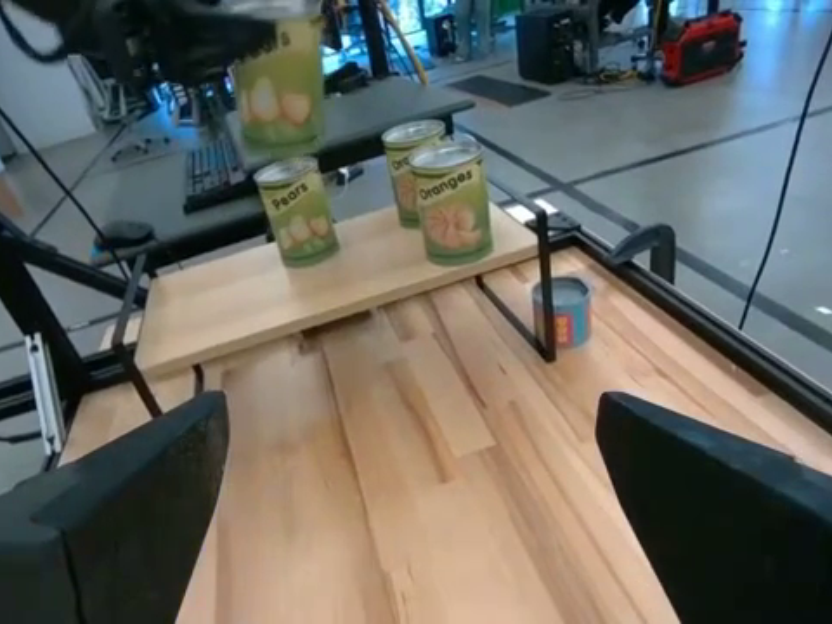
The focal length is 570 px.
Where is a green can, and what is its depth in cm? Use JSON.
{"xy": [290, 181], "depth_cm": 55.4}
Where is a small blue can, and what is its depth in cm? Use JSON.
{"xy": [571, 292], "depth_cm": 61.8}
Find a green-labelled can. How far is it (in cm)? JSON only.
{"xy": [413, 136], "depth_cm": 58.2}
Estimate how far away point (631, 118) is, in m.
3.755
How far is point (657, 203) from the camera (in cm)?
270.3
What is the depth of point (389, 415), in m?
0.602
